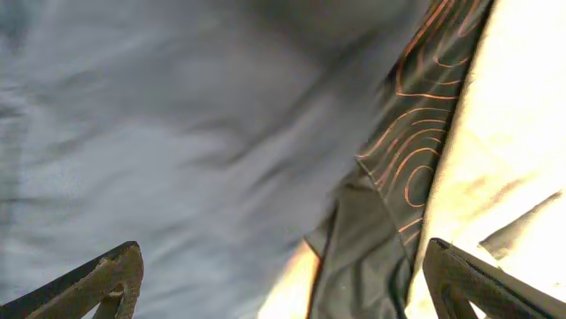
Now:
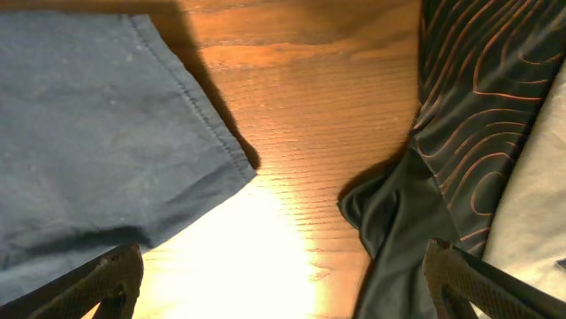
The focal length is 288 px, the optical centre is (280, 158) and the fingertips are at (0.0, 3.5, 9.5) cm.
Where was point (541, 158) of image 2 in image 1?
[459, 150]
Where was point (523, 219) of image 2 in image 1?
[449, 207]
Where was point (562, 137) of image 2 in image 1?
[474, 131]
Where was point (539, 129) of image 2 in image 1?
[456, 124]
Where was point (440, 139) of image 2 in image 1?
[373, 140]
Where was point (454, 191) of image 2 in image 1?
[389, 187]
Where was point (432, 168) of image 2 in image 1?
[365, 167]
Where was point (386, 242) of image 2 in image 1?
[331, 241]
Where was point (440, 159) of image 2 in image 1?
[374, 157]
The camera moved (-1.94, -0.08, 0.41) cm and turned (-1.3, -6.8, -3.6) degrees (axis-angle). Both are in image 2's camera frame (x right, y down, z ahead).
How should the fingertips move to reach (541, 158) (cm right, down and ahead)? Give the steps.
Same point in image 1: (459, 150)
Lens distortion: small
Corrected for the turn = (459, 150) rotated by (1.3, 6.8, 3.6) degrees = (511, 156)
Disparity in x = 511 - 541 = -30 px
Pixels from centre = 511 - 280 = 231 px
Depth = (focal length × move right - pixels from centre × move ahead) / disparity = (288 × (-1.94) - 231 × 0.41) / (-30) = (-558.72 - 94.71) / (-30) = -653.43 / (-30) = 21.8 cm
Right of the camera ≈ 20.0 cm
Down from the camera ≈ 0.0 cm
Offset = (right, down, depth) - fingertips = (20.0, 0.0, 21.8) - (0.0, 3.5, 9.5) = (20.0, -3.5, 12.3) cm
Between the fingers? no
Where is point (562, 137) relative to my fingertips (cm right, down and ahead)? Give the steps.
Same point in image 1: (474, 131)
Lens distortion: small
Corrected for the turn = (474, 131) rotated by (1.3, 6.8, 3.6) degrees = (530, 136)
Disparity in x = 530 - 562 = -32 px
Pixels from centre = 530 - 280 = 250 px
Depth = (focal length × move right - pixels from centre × move ahead) / disparity = (288 × (-1.94) - 250 × 0.41) / (-32) = (-558.72 - 102.5) / (-32) = -661.22 / (-32) = 20.7 cm
Right of the camera ≈ 20.5 cm
Down from the camera ≈ -1.5 cm
Offset = (right, down, depth) - fingertips = (20.5, -1.5, 20.7) - (0.0, 3.5, 9.5) = (20.5, -5.0, 11.2) cm
Between the fingers? no
